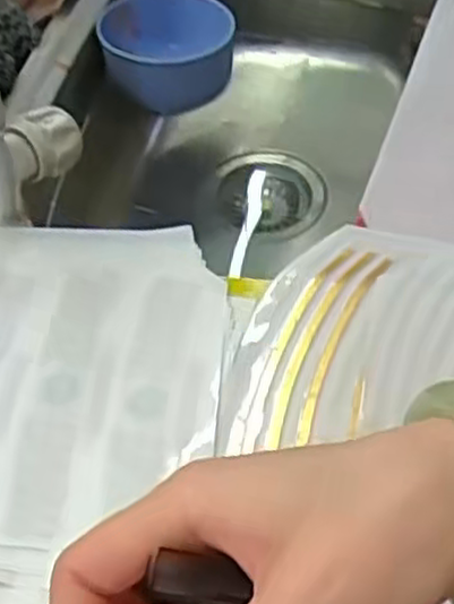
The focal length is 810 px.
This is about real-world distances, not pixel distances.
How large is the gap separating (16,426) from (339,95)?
1.510 feet

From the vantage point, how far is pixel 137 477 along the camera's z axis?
39.4cm

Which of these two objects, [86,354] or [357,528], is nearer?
[357,528]

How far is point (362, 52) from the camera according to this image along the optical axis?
2.550ft

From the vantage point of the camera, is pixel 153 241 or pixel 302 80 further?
pixel 302 80

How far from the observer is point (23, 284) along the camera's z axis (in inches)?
19.13

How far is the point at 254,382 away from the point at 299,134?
0.36 m

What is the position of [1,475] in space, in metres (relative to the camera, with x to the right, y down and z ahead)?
(-0.113, 0.088, 0.404)

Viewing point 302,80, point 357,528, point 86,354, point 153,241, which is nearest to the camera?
point 357,528

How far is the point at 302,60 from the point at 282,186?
0.15 m

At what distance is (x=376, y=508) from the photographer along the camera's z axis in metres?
0.19

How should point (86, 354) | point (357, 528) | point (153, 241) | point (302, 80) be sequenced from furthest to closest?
point (302, 80) → point (153, 241) → point (86, 354) → point (357, 528)

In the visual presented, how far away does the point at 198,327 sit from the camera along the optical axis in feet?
1.48

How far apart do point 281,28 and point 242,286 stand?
0.46 meters

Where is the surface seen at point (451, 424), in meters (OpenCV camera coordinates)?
(0.060, 0.033, 0.213)

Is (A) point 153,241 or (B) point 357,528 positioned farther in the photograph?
(A) point 153,241

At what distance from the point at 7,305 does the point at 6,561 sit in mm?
157

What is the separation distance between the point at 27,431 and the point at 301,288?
169 mm

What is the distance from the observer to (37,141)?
1.703ft

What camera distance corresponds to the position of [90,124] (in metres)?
0.75

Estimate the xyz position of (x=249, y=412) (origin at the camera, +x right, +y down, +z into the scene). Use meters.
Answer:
(0.012, 0.058, 0.414)

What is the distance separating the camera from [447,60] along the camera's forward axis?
2.013ft

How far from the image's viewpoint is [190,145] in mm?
755
